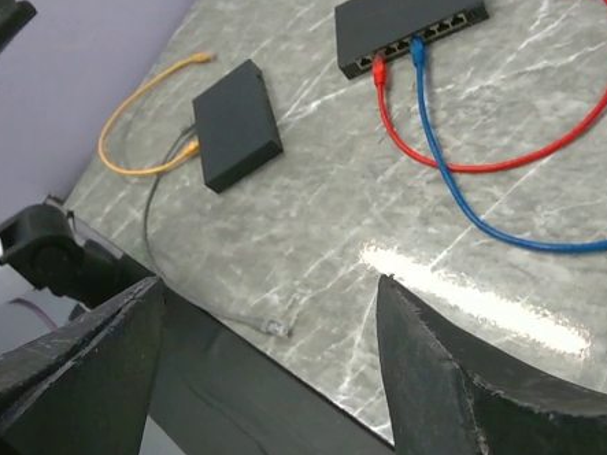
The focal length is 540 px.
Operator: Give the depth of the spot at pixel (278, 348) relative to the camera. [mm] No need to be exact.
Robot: about 505 millimeters
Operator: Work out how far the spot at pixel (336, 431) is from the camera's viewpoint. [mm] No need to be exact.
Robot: about 438 millimeters
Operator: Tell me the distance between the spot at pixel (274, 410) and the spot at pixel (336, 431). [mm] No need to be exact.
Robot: about 65 millimeters
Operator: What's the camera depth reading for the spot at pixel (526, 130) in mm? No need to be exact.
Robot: about 463 millimeters
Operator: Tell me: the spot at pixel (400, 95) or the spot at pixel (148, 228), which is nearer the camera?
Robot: the spot at pixel (400, 95)
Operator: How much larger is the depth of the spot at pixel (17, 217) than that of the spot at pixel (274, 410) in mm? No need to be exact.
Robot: about 111 millimeters
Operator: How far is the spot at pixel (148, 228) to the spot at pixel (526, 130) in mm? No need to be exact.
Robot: about 465 millimeters
